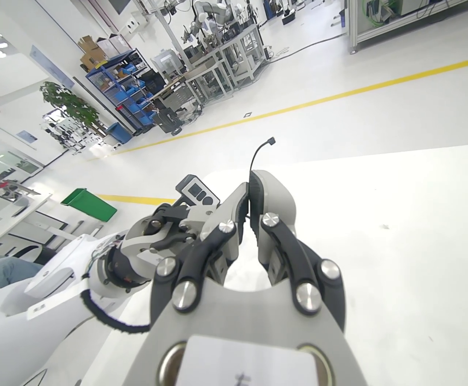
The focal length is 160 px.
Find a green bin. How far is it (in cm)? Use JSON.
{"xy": [82, 200], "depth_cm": 204.3}
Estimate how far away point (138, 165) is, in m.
3.208
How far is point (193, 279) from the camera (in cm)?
6.4
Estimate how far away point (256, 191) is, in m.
0.113
